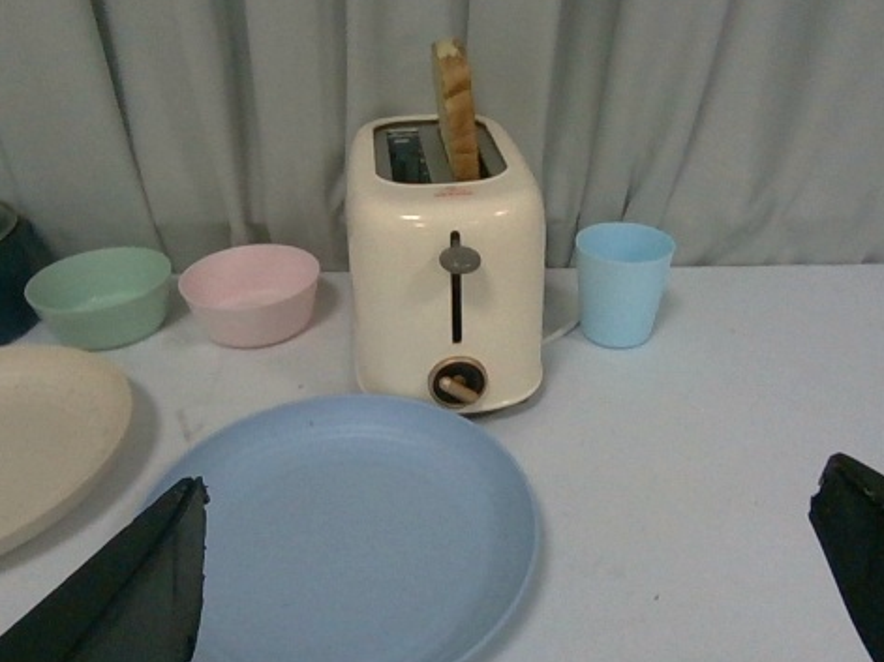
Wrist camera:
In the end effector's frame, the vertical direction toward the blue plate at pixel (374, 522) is down.
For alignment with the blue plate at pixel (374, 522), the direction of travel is left.
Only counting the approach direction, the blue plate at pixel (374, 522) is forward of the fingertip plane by 0.243 m.
